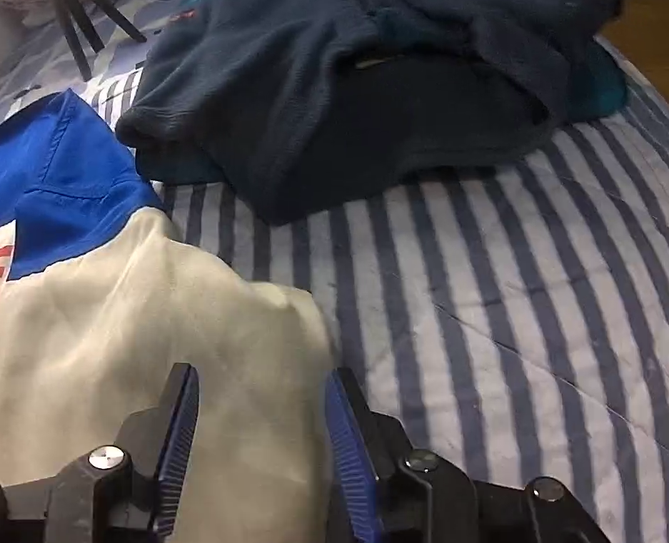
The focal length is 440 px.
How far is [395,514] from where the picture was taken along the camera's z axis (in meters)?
0.07

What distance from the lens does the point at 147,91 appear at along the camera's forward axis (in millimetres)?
249

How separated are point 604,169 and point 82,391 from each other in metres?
0.28

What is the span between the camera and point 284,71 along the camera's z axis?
0.751 ft

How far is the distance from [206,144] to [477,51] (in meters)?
0.15

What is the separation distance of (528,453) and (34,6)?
1242 millimetres

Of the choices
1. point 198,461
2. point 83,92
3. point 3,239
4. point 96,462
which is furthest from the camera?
point 83,92

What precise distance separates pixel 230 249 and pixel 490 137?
0.15m

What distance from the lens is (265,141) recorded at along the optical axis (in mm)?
225

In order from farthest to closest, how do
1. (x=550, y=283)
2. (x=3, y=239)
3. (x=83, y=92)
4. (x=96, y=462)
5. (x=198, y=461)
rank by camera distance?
(x=83, y=92)
(x=3, y=239)
(x=550, y=283)
(x=198, y=461)
(x=96, y=462)

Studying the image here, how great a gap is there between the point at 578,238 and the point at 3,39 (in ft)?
4.13

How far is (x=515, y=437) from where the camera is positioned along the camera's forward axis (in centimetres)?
16.0

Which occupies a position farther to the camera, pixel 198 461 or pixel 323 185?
pixel 323 185

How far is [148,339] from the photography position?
0.536 ft

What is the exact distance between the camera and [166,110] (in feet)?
0.74

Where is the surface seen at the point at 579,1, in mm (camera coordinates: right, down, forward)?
(141, -140, 180)

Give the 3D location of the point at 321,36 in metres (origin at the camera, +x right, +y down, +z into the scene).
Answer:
(-0.003, -0.133, 0.227)

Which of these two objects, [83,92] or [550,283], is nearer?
[550,283]

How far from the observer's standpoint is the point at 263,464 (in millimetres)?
149

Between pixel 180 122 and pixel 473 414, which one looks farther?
pixel 180 122

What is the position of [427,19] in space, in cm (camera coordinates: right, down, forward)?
(5.8, -13.8, 21.6)

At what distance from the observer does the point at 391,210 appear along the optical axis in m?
0.23

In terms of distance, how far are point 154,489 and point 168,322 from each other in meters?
0.11
